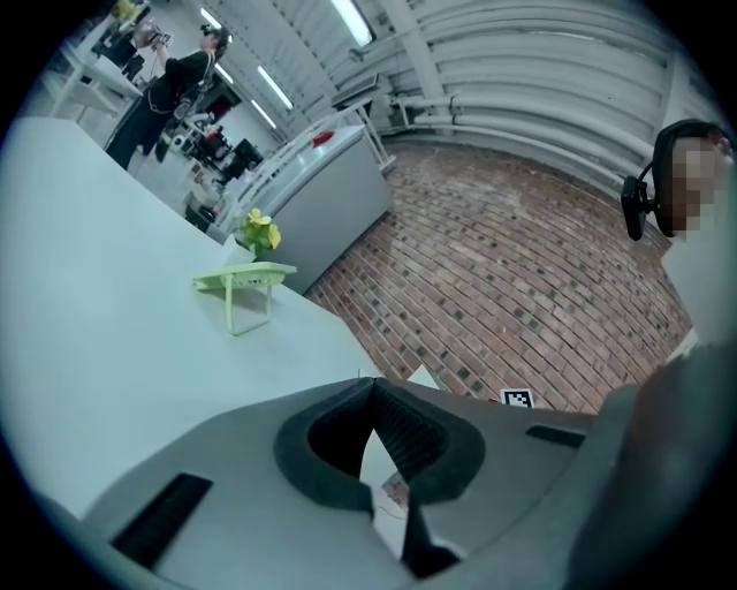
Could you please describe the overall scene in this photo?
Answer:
This is a wide, fisheye view of an indoor workspace, with a dark grey gripper in the foreground and a pale tabletop on the left. A light green item with a leg and a small potted plant sit on the table. In the background there are a person in dark clothing, cluttered work surfaces, and a white wall with pipes.
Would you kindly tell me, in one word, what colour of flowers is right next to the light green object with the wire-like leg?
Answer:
Yellow
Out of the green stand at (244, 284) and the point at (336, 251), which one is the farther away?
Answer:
Measured from the camera, the farther of the green stand at (244, 284) and the point at (336, 251) is the point at (336, 251).
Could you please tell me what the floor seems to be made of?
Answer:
Reddish-brown bricks
